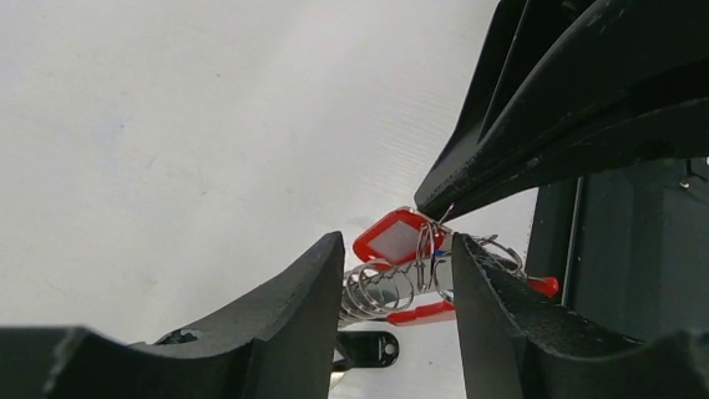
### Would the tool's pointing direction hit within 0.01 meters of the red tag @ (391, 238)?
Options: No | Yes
No

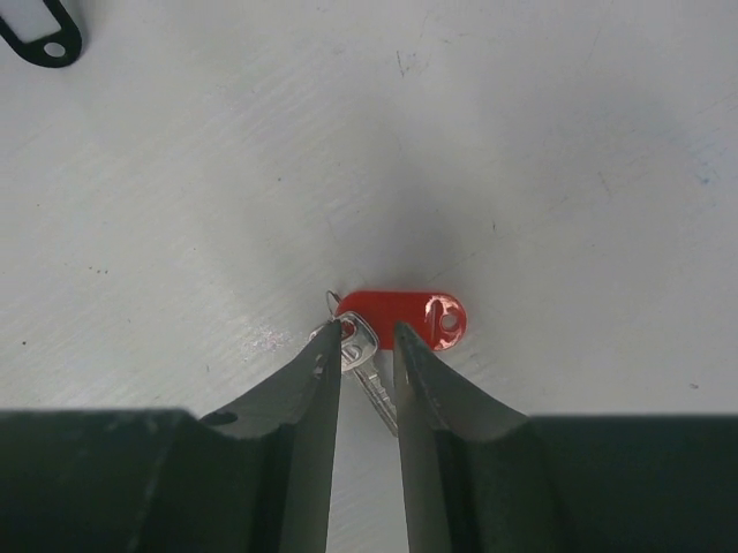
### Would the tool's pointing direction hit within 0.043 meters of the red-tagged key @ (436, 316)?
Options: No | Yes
Yes

